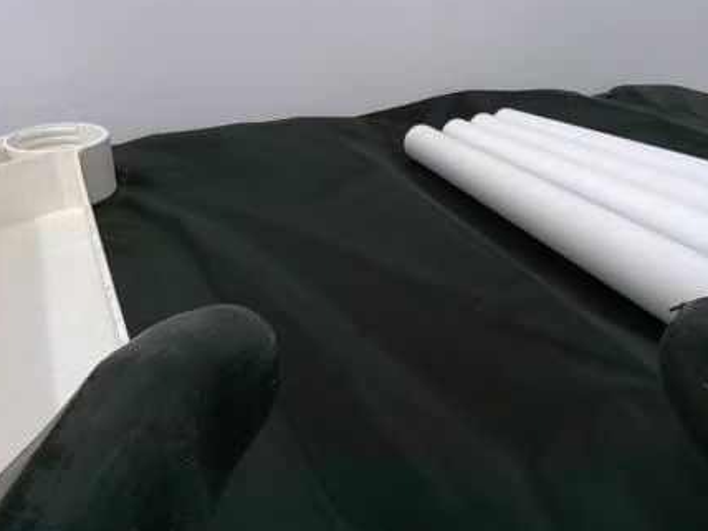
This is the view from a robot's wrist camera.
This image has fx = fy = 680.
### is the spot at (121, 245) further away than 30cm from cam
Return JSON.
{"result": true}

